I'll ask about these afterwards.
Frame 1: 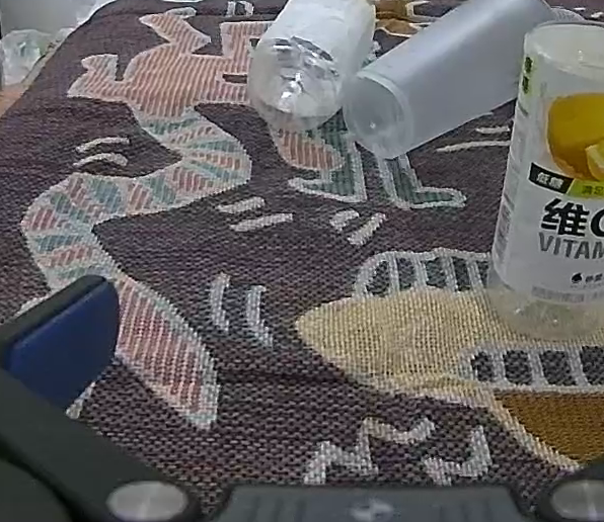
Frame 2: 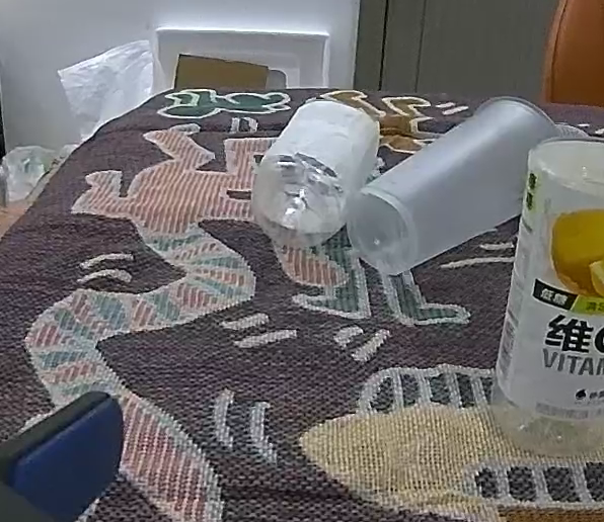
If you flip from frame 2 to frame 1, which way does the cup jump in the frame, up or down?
Up.
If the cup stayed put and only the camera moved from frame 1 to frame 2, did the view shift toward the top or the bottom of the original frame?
The top.
